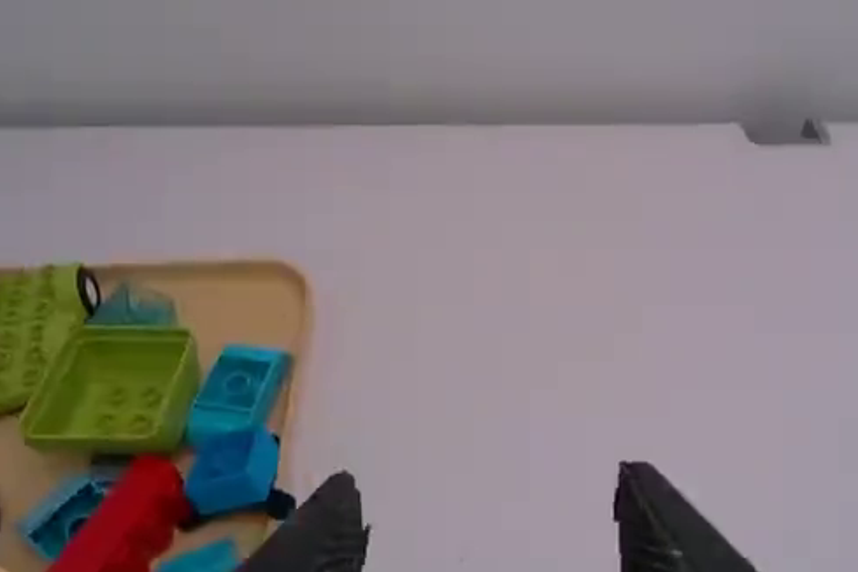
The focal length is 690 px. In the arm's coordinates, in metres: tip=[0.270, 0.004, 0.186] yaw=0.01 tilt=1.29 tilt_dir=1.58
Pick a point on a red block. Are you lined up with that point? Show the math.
Red block: pixel (100, 565)
Where the gripper would land if lowered vertically: below the image
Error right in the image ≈ -0.159 m
Error up in the image ≈ 0.074 m
Image right, in the arm's axes = (cos(yaw), sin(yaw)) = (cos(0.01), sin(0.01)) = (1.000, 0.010)
Image up, in the arm's axes = (-sin(yaw), cos(yaw)) = (-0.010, 1.000)
Move = error right × image right + error up × image up = -0.159 × (1.000, 0.010) + 0.074 × (-0.010, 1.000) = (-0.160, 0.072) m
New position = tip + move = (0.270, 0.004) + (-0.160, 0.072) = (0.110, 0.076) m
Distance to move = √((-0.160)² + 0.072²) = 0.175 m
Lined up (within 0.02 m)? 0.175 ≥ 0.02, so no
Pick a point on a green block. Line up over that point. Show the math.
Green block: pixel (116, 390)
Where the gripper would land if lowered vertically: below the image
Error right in the image ≈ -0.186 m
Error up in the image ≈ 0.159 m
Image right, in the arm's axes = (cos(yaw), sin(yaw)) = (cos(0.01), sin(0.01)) = (1.000, 0.010)
Image up, in the arm's axes = (-sin(yaw), cos(yaw)) = (-0.010, 1.000)
Move = error right × image right + error up × image up = -0.186 × (1.000, 0.010) + 0.159 × (-0.010, 1.000) = (-0.188, 0.157) m
New position = tip + move = (0.270, 0.004) + (-0.188, 0.157) = (0.082, 0.161) m
Distance to move = √((-0.188)² + 0.157²) = 0.245 m
Lined up already (within 0.02 m)? 0.245 ≥ 0.02, so no
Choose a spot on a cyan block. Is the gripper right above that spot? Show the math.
Cyan block: pixel (237, 393)
Where the gripper would land if lowered vertically: below the image
Error right in the image ≈ -0.128 m
Error up in the image ≈ 0.162 m
Image right, in the arm's axes = (cos(yaw), sin(yaw)) = (cos(0.01), sin(0.01)) = (1.000, 0.010)
Image up, in the arm's axes = (-sin(yaw), cos(yaw)) = (-0.010, 1.000)
Move = error right × image right + error up × image up = -0.128 × (1.000, 0.010) + 0.162 × (-0.010, 1.000) = (-0.130, 0.161) m
New position = tip + move = (0.270, 0.004) + (-0.130, 0.161) = (0.140, 0.165) m
Distance to move = √((-0.130)² + 0.161²) = 0.207 m
Lined up (within 0.02 m)? 0.207 ≥ 0.02, so no
